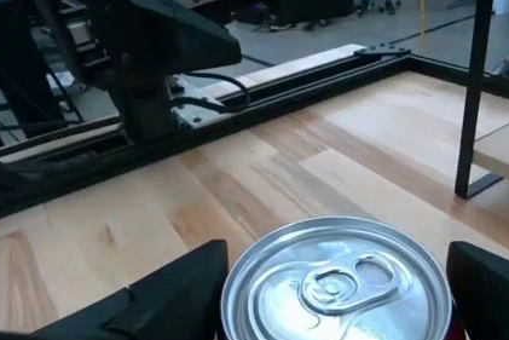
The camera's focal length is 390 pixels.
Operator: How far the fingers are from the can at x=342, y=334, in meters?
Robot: Approx. 0.030 m.
